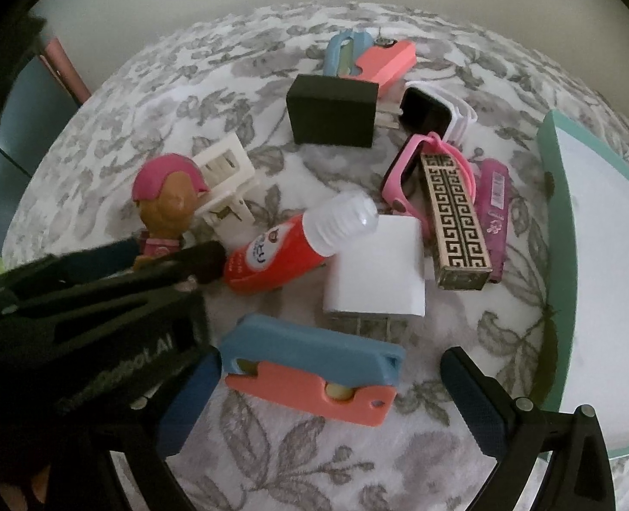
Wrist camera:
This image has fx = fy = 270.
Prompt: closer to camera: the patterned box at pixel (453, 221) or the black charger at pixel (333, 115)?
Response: The patterned box

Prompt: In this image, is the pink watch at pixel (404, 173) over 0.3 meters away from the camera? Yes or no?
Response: No

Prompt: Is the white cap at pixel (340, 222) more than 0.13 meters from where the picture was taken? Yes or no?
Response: No

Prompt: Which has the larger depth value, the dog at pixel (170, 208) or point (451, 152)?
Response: Point (451, 152)

